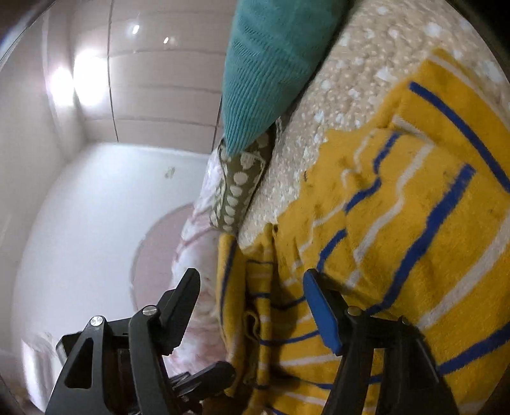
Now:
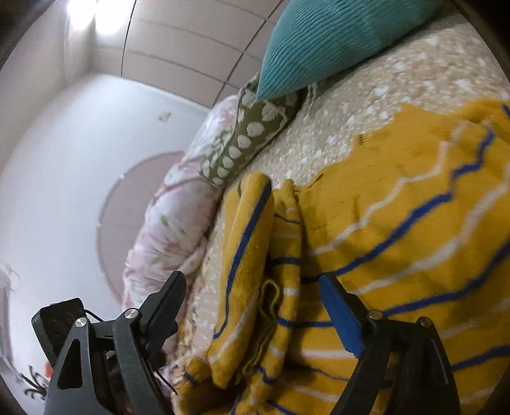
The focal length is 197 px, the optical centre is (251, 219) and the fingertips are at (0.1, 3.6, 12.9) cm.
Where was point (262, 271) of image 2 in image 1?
[242, 306]
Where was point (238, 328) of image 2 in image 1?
[233, 350]
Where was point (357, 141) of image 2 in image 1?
[303, 179]
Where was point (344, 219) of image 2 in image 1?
[291, 259]
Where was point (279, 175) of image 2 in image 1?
[269, 215]
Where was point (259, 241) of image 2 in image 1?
[234, 285]
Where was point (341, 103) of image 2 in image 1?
[296, 137]
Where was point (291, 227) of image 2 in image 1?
[264, 267]
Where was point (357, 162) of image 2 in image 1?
[297, 203]
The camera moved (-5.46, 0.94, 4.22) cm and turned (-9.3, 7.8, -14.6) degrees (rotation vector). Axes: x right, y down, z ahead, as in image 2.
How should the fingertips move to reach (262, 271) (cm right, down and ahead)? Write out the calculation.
Same point in image 1: (242, 306)
Lens distortion: small
With the camera's turn undone = (242, 306) rotated by (9.3, -7.8, 14.6) degrees = (199, 264)
Parallax in x = 199 − 262 = -63 px
Pixels from centre = 199 − 251 = -52 px
Depth = (focal length × move right − pixels from centre × move ahead) ÷ parallax = (197 × (-5.46) − (-52) × 4.22) ÷ (-63) = (-1075.62 − (-219.44)) ÷ (-63) = -856.18 ÷ (-63) = 13.6 cm
Right of the camera = (x − centre x) × depth ÷ focal length = (262 − 251) × 13.6 ÷ 197 = 0.8 cm
Down from the camera = (y − centre y) × depth ÷ focal length = (271 − 219) × 13.6 ÷ 197 = 3.6 cm
From the fingertips = (right, down, depth) − fingertips = (0.8, 3.6, 13.6) − (0.1, 3.6, 12.9) = (0.7, 0.0, 0.7) cm
Between the fingers? maybe
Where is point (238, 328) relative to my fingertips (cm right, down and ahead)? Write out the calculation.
Same point in image 1: (233, 350)
Lens distortion: too large to triangulate
Depth by eye ≈ 11.6 cm
Right of the camera ≈ -0.9 cm
Down from the camera ≈ 7.2 cm
From the fingertips = (right, down, depth) − fingertips = (-0.9, 7.2, 11.6) − (0.1, 3.6, 12.9) = (-1.0, 3.6, -1.3) cm
Between the fingers? no
